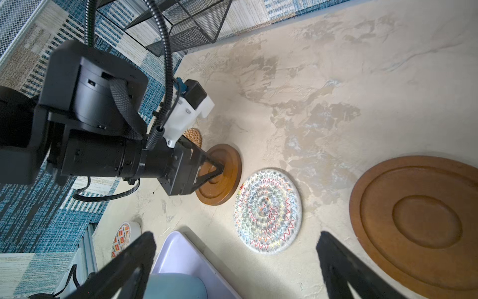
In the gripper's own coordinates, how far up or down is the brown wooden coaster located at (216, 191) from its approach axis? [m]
down by 0.112 m
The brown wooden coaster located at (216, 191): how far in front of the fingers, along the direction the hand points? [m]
approx. 0.175 m
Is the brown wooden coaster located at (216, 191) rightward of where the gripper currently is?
no
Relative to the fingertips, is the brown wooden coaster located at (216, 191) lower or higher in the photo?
higher
